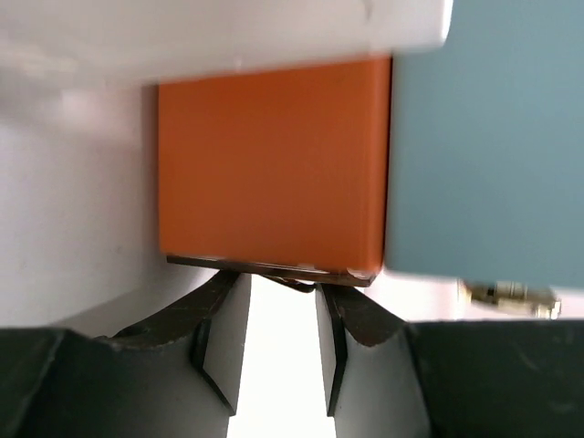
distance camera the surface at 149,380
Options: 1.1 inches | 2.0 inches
2.0 inches
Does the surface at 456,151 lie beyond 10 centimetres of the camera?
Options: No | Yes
No
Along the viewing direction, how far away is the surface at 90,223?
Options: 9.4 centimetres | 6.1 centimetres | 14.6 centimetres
9.4 centimetres
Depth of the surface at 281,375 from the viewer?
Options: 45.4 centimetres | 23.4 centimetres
23.4 centimetres
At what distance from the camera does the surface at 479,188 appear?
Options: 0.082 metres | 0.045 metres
0.082 metres
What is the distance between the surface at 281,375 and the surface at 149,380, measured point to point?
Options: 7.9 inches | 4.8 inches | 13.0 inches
7.9 inches
